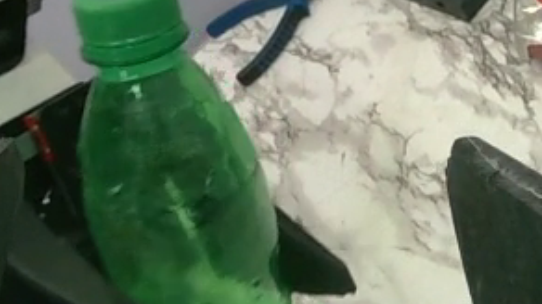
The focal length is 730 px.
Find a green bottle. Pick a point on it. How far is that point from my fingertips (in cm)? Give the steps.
Where the fingertips would meet: pixel (231, 158), depth ≈ 14.9 cm
Green bottle: pixel (180, 206), depth ≈ 20.9 cm
Forward = object depth - fingertip depth = 20.9 - 14.9 = 6.0 cm
Right of the fingertips ≈ -1.7 cm
Down from the fingertips ≈ 2.2 cm
Total distance = sqrt(forward^2 + right^2 + down^2) = sqrt(6.0^2 + (-1.7)^2 + 2.2^2) = 6.6 cm
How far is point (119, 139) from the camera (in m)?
0.205
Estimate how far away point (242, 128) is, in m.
0.223
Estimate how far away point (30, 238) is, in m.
0.236
